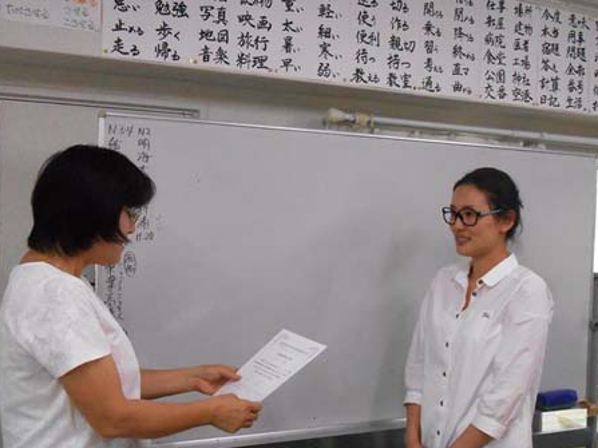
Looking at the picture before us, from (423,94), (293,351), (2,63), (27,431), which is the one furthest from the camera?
(423,94)

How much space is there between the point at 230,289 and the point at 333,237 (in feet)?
1.30

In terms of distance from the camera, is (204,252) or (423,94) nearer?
(204,252)

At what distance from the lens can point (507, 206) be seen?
1.71 metres

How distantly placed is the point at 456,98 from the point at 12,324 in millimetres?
1893

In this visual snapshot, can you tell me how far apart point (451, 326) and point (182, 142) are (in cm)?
96

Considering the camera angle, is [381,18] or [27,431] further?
[381,18]

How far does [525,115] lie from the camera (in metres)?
2.80

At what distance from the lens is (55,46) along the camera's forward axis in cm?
188

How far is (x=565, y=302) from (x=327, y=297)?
1.01 m

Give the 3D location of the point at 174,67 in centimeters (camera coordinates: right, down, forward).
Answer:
(-40, -51, 204)

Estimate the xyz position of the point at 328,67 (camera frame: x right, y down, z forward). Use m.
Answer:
(0.10, -0.55, 2.22)

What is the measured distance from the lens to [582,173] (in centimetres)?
251

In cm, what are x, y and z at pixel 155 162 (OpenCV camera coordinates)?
(-43, -18, 187)

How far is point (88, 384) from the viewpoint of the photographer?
105 cm

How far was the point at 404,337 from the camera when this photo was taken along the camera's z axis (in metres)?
2.20

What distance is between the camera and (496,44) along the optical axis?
2536mm

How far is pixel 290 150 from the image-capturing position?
6.74 feet

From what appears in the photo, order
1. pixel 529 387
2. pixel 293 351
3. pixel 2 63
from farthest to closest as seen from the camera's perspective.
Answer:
pixel 2 63 → pixel 529 387 → pixel 293 351

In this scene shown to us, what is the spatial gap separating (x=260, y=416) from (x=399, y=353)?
545 mm

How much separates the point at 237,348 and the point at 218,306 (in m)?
0.15

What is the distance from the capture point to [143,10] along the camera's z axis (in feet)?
6.47

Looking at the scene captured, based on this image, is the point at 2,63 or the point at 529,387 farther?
the point at 2,63
